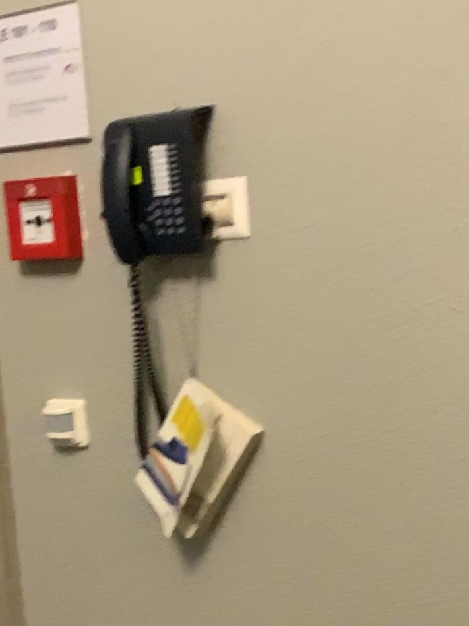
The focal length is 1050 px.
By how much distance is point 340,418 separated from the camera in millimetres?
1510

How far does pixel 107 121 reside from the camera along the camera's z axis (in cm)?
168

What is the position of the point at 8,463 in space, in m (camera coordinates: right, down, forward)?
(-0.41, 0.27, 1.90)

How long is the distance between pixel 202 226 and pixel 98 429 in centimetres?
41

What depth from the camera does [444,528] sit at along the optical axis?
143cm

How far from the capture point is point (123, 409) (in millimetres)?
1732

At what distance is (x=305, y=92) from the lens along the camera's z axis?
1.49 metres

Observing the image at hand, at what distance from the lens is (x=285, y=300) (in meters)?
1.54

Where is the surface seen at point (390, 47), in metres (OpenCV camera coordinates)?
(0.21, -0.35, 1.41)

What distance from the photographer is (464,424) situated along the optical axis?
1403mm

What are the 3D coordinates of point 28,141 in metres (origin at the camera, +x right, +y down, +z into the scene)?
(-0.34, -0.28, 1.78)

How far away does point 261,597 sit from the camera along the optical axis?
1.62 metres

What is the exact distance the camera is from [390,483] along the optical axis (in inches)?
58.0
